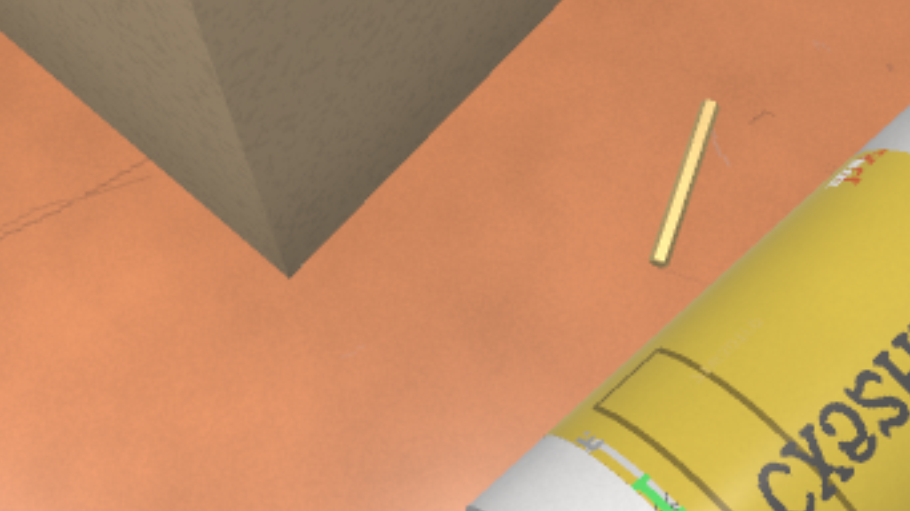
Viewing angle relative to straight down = 21°
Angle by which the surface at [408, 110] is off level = 90°
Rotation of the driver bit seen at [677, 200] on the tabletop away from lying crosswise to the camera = 70°
